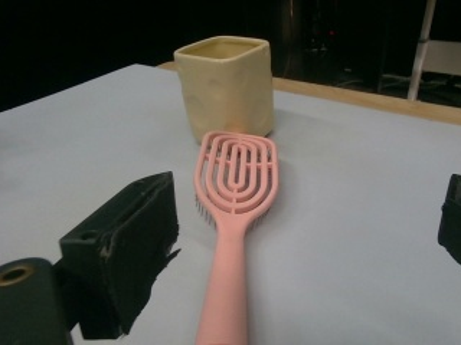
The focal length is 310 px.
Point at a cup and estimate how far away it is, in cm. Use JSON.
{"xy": [225, 84], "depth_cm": 30.6}
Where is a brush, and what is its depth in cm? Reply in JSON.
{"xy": [235, 194], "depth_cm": 26.2}
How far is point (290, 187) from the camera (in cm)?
31.1
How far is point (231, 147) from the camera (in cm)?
31.2
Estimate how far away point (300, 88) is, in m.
0.564
